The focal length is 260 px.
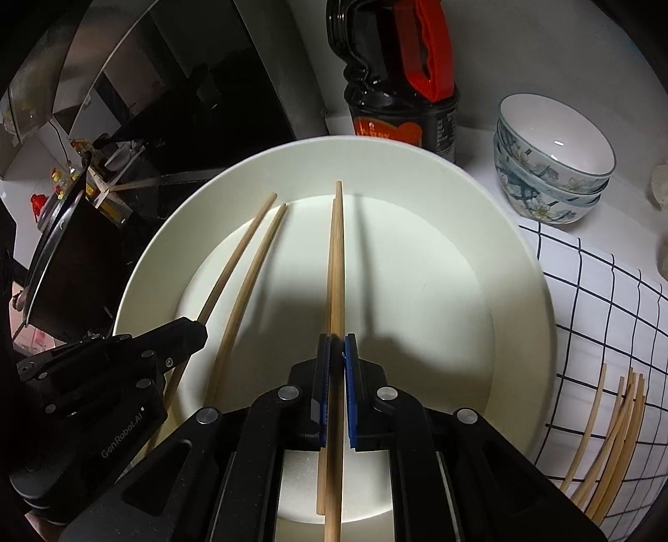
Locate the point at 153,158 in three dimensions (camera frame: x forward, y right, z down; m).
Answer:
(0.369, -0.361, -0.251)

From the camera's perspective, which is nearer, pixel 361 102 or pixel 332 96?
pixel 361 102

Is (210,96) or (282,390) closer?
(282,390)

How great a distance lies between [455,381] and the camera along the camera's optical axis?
0.14 metres

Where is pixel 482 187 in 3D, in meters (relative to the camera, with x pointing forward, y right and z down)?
(0.124, 0.085, -0.056)

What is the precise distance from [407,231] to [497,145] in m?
0.12

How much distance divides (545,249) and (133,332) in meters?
0.36

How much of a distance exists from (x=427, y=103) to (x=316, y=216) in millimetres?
133

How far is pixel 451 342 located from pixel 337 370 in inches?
3.15

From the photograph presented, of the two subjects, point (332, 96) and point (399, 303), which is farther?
point (332, 96)

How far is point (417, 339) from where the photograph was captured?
153 millimetres

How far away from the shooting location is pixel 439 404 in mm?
132

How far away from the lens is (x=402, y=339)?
0.16m

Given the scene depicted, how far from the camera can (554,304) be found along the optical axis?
152mm

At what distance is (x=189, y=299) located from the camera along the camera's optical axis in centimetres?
21.4

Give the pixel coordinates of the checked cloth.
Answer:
(585, 292)

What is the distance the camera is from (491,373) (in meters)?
0.13

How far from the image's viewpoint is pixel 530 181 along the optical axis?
145 millimetres
